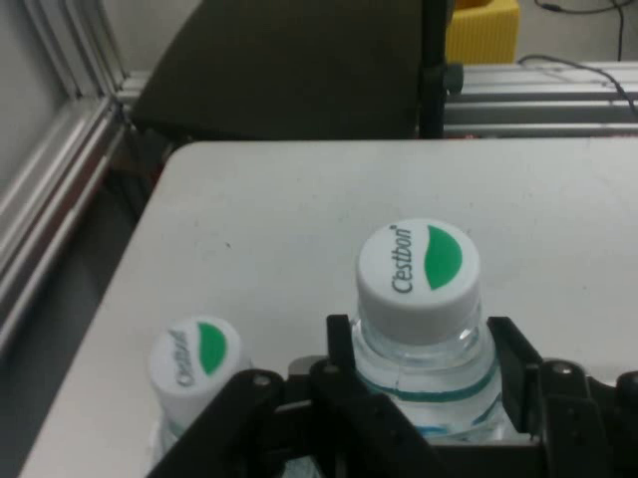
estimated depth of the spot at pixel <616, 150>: 524 mm
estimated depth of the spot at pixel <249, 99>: 668 mm
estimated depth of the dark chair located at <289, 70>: 692 mm
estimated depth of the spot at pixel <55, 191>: 667 mm
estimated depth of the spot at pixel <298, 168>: 556 mm
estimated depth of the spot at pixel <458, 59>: 802 mm
